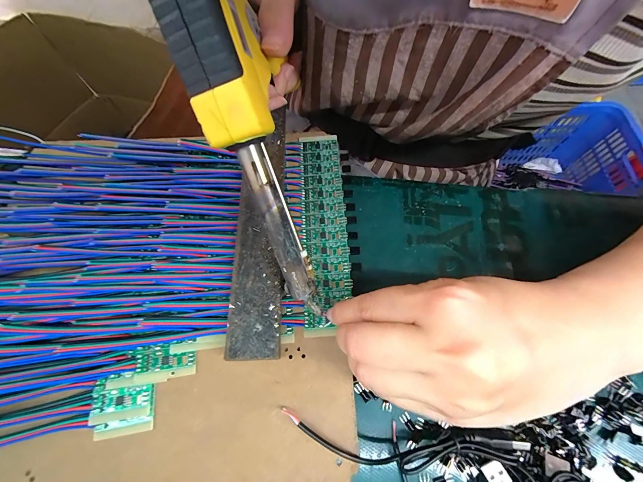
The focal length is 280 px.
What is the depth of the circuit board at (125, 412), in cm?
16.4
